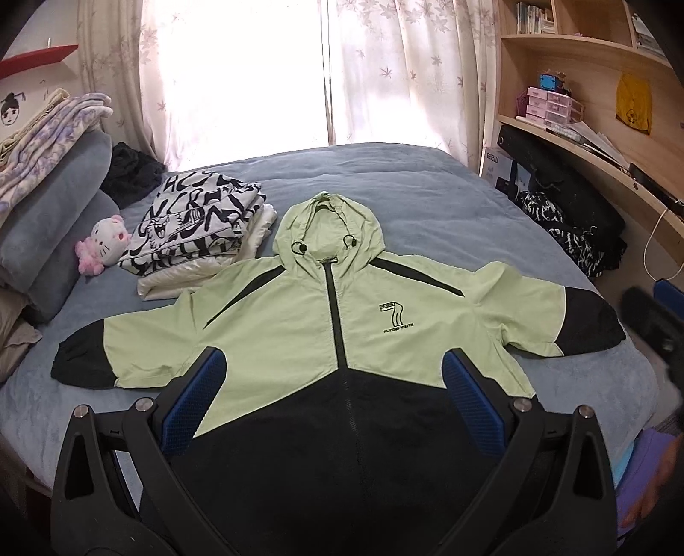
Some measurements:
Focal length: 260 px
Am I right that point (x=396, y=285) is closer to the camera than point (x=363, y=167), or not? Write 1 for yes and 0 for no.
1
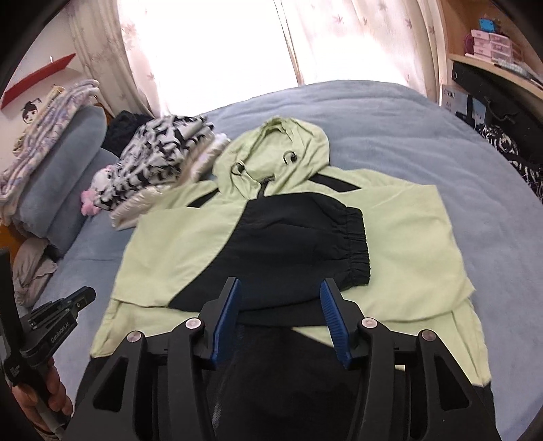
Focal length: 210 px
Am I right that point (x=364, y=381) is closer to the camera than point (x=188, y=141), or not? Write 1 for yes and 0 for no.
1
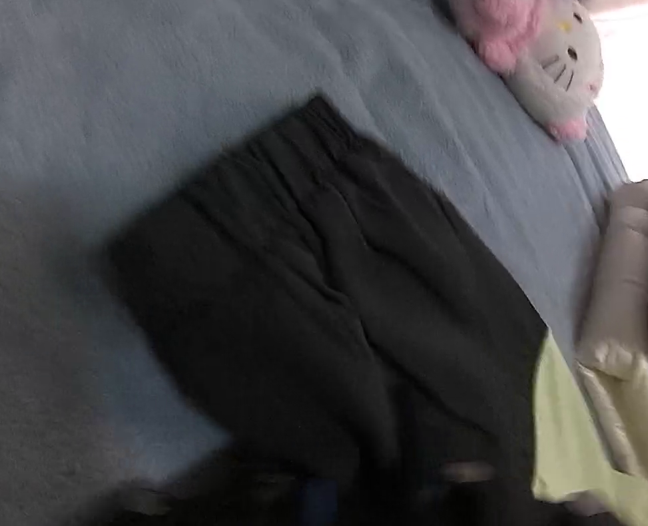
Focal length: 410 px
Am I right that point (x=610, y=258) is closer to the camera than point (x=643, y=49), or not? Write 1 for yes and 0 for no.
1
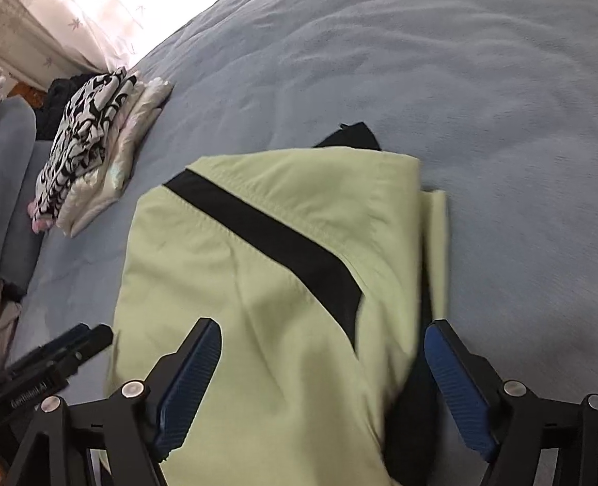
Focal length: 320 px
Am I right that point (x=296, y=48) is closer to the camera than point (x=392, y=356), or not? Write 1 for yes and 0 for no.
0
